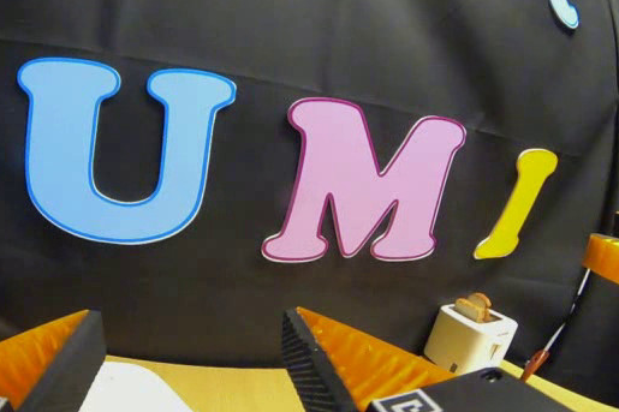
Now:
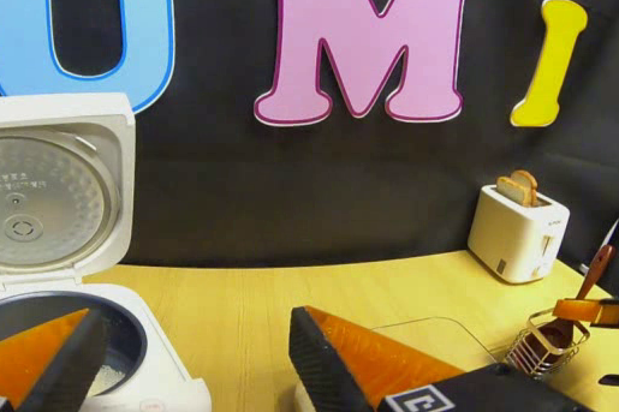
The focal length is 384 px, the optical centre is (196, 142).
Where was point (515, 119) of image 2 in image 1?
[478, 253]
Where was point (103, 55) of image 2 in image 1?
[138, 183]
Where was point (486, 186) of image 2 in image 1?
[445, 306]
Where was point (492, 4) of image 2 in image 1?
[475, 157]
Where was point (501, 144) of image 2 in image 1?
[463, 273]
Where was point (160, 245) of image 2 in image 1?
[156, 343]
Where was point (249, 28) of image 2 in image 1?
[271, 175]
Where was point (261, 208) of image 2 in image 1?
[249, 322]
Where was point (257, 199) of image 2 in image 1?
[247, 315]
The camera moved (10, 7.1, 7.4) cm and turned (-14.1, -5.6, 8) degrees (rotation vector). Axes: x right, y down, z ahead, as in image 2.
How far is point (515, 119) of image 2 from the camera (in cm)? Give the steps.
Same point in image 1: (478, 253)
Lens distortion: too large to triangulate
Depth by eye ≈ 51.7 cm
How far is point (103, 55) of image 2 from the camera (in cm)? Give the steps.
Same point in image 1: (138, 183)
Lens distortion: too large to triangulate
Depth by eye ≈ 52.4 cm
